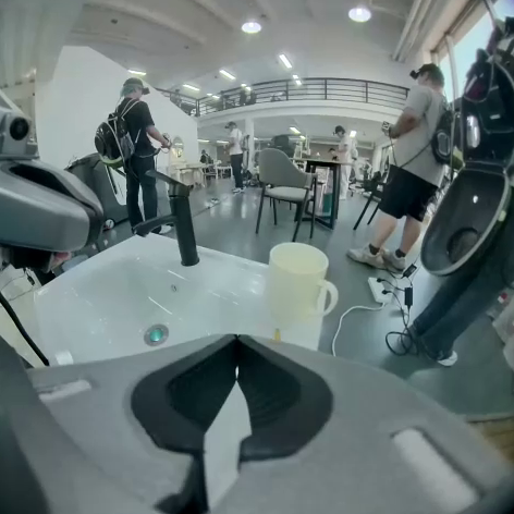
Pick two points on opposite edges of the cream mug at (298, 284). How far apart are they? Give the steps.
Physical size ≈ 11.7 cm
Endpoints: (287, 243), (308, 317)
Apparent size = √((308 − 287)² + (317 − 243)²) = 77 px
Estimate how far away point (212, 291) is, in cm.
31.8
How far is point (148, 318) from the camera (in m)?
0.353
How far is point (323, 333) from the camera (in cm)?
70.2
